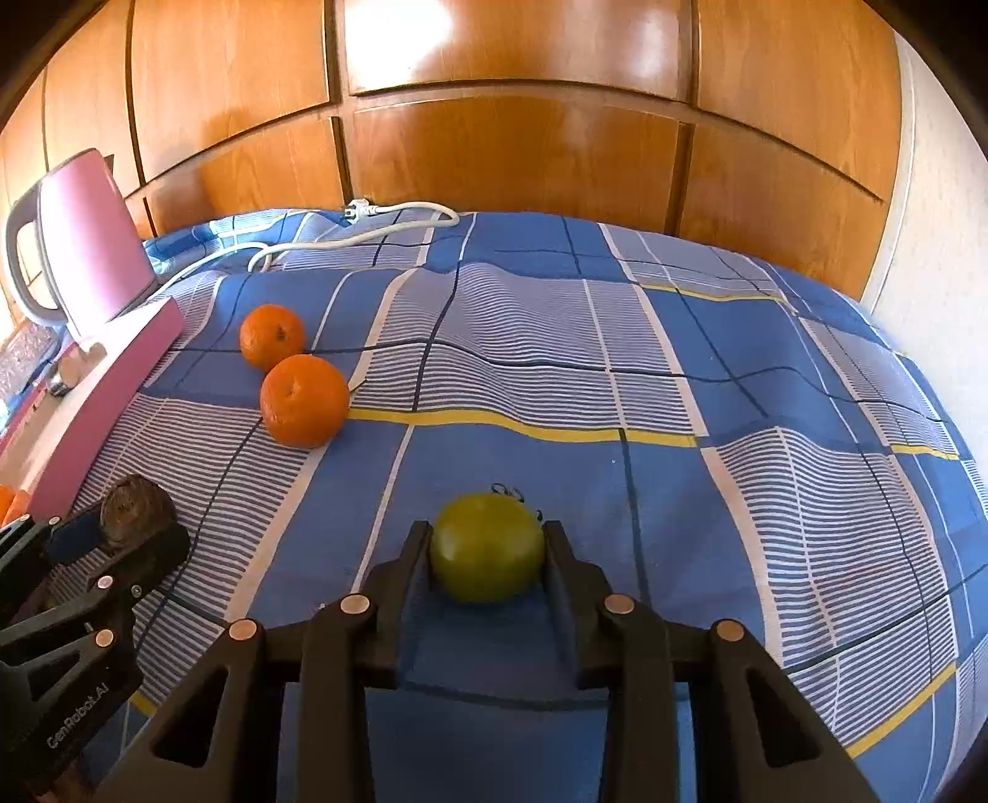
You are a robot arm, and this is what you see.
1. How much jaw opening does the green tomato require?
(A) 1.6 centimeters
(B) 6.6 centimeters
(C) 13.4 centimeters
(D) 3.2 centimeters
D
2. please estimate depth for the green tomato
(A) 9.8 centimeters
(B) 5.2 centimeters
A
